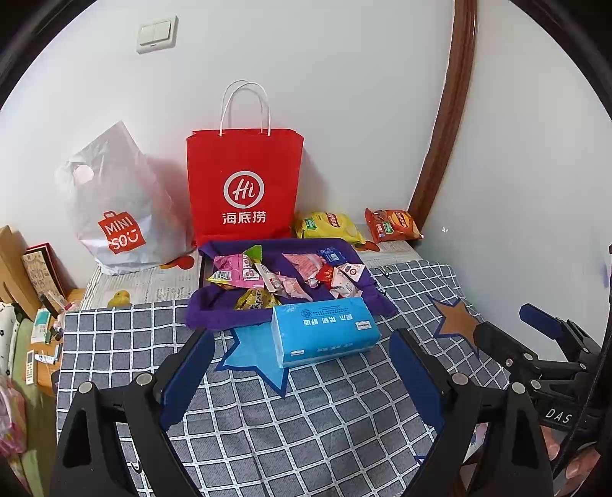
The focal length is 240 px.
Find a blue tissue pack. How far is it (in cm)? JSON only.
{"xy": [311, 332], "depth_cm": 33.0}
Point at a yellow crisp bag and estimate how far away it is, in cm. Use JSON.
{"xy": [319, 225], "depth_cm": 59.8}
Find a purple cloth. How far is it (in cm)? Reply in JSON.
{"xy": [205, 309], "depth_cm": 36.9}
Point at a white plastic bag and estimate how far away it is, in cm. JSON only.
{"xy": [122, 214], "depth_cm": 34.2}
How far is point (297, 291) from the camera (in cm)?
41.5
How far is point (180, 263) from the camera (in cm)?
48.3
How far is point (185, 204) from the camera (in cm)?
52.8
